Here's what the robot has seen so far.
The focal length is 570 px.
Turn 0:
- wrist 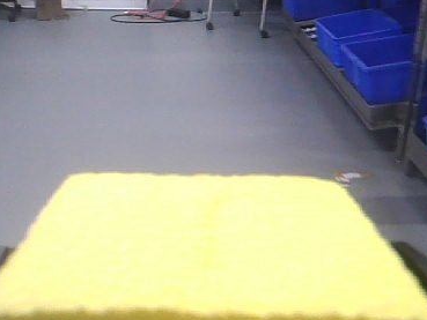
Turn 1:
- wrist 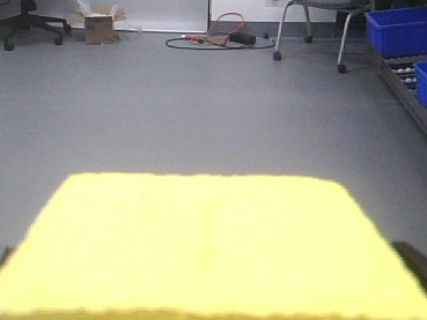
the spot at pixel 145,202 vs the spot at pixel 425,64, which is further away spot at pixel 425,64
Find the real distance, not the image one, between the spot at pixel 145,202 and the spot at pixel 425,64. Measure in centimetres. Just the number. 250
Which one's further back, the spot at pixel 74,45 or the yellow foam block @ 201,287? spot at pixel 74,45
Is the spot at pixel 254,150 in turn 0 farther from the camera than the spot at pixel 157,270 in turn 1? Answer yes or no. yes
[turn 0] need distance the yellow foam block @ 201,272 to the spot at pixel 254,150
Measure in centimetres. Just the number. 228
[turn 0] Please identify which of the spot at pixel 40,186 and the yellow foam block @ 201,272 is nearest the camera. yellow foam block @ 201,272
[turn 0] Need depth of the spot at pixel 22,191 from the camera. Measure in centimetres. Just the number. 205
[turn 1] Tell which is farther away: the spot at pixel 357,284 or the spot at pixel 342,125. spot at pixel 342,125
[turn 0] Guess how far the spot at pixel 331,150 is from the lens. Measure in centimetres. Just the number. 233
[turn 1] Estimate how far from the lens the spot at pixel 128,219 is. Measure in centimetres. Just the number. 9
